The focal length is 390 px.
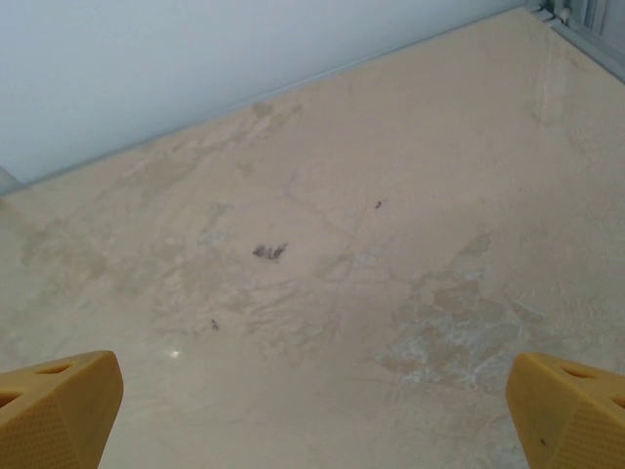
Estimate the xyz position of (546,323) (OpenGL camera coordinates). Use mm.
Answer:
(135, -52, -218)

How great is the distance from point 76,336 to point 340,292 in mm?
245

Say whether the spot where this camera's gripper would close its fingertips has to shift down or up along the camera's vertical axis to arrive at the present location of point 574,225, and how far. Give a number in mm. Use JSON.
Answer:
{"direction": "up", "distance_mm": 38}

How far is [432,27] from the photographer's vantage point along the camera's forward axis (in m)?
0.55

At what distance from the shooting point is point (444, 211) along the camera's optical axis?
11.56 inches

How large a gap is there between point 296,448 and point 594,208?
0.24m

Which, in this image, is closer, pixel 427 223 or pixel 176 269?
pixel 427 223

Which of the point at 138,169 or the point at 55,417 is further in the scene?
the point at 138,169

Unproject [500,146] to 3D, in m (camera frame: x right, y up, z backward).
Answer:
(0.158, 0.072, -0.318)

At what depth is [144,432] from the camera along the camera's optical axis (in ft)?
0.85

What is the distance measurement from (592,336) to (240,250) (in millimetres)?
257

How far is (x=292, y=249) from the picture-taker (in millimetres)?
321

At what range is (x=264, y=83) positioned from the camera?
0.60 m

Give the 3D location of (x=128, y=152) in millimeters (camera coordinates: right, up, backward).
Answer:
(-263, 114, -553)

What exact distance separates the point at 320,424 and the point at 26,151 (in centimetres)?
72.6

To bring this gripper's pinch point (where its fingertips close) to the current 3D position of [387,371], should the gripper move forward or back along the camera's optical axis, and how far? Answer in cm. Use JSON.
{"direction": "forward", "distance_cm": 13.7}

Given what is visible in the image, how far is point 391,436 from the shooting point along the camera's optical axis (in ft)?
0.68

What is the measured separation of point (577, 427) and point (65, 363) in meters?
0.10

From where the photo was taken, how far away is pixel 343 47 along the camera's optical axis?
567 millimetres

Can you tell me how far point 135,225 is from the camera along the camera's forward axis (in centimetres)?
42.6

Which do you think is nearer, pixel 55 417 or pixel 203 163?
pixel 55 417

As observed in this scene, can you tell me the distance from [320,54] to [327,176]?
0.29 m

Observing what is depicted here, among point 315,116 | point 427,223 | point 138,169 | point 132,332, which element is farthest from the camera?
point 138,169

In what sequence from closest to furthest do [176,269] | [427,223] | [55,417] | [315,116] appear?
[55,417]
[427,223]
[176,269]
[315,116]

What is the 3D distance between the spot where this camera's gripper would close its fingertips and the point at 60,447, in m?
0.05

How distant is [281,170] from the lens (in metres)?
0.40

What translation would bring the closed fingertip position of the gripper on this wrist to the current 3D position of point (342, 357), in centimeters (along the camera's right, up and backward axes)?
(2.0, -4.6, -15.3)
